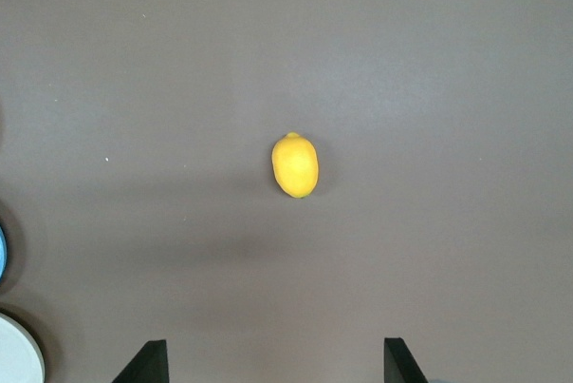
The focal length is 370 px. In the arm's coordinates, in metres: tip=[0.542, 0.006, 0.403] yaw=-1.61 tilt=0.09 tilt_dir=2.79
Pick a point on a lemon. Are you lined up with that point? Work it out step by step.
Lemon: pixel (295, 164)
Where the gripper would land: (297, 197)
Error right in the image ~ -0.002 m
Error up in the image ~ 0.054 m
Image right, in the arm's axes = (cos(yaw), sin(yaw)) = (cos(-1.61), sin(-1.61)) = (-0.039, -0.999)
Image up, in the arm's axes = (-sin(yaw), cos(yaw)) = (0.999, -0.039)
Move = error right * image right + error up * image up = -0.002 * (-0.039, -0.999) + 0.054 * (0.999, -0.039) = (0.054, 0.000) m
Target = tip + move = (0.542, 0.006) + (0.054, 0.000) = (0.596, 0.006) m
Length of the move = sqrt(0.054**2 + 0.000**2) = 0.054 m
Lined up (within 0.02 m)? 0.054 >= 0.02, so no
